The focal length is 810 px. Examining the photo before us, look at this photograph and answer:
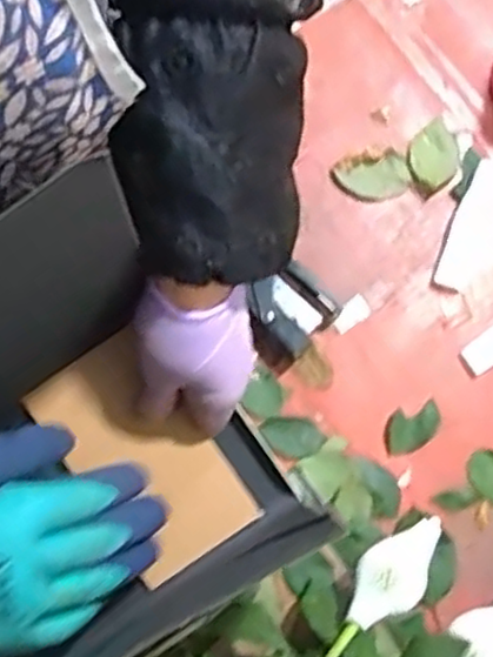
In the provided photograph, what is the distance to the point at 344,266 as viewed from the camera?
21.22 inches

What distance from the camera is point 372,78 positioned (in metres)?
0.566

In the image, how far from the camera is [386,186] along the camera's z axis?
0.551 m

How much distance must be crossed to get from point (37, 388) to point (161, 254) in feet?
0.498

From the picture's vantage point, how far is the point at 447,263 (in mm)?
539

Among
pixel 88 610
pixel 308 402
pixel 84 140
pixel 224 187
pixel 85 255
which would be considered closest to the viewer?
pixel 84 140

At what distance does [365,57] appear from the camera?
570 mm

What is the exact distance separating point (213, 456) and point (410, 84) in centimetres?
29.3

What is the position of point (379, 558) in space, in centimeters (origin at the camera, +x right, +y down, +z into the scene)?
(7.4, 12.8, 44.8)

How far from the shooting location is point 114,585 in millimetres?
428

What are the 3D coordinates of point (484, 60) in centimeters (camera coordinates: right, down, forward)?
(16.5, -18.6, 56.8)

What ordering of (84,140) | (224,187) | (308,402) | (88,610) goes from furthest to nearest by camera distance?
(308,402), (88,610), (224,187), (84,140)

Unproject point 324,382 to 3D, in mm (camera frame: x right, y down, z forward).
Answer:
(50, 35, 523)

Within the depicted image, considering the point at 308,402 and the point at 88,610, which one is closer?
the point at 88,610

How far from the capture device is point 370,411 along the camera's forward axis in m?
0.523

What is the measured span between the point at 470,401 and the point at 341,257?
0.126 meters

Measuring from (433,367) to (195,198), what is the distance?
0.236 meters

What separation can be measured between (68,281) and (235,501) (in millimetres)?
162

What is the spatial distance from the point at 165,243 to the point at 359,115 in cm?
24.1

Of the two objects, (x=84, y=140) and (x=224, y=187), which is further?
(x=224, y=187)

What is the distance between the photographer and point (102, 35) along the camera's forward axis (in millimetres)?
274

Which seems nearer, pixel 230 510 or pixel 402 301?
pixel 230 510

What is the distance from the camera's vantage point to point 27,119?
0.916 ft
